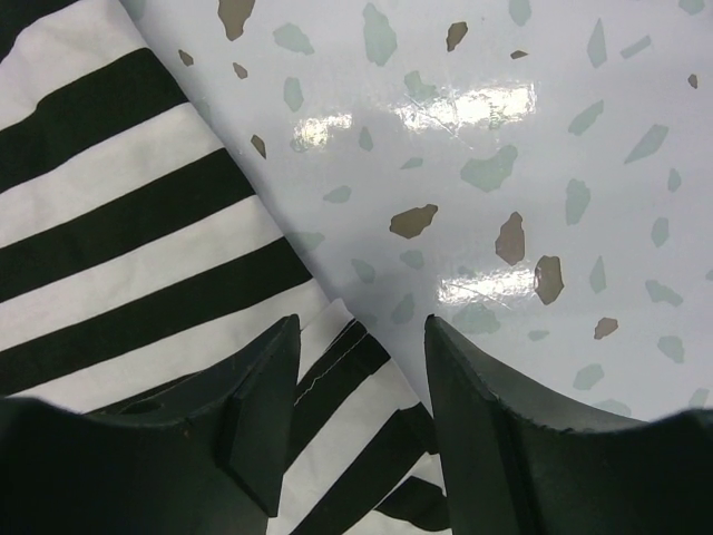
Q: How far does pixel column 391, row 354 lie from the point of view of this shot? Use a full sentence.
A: Pixel column 391, row 354 lies at roughly 18.7 cm from the camera.
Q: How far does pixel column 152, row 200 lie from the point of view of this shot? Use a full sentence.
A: Pixel column 152, row 200 lies at roughly 16.6 cm from the camera.
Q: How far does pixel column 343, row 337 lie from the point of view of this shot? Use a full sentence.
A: Pixel column 343, row 337 lies at roughly 17.3 cm from the camera.
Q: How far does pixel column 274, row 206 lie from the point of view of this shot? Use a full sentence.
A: Pixel column 274, row 206 lies at roughly 17.0 cm from the camera.
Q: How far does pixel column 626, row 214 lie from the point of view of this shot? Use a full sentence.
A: Pixel column 626, row 214 lies at roughly 17.1 cm from the camera.
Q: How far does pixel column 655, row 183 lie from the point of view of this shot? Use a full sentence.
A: Pixel column 655, row 183 lies at roughly 16.8 cm from the camera.
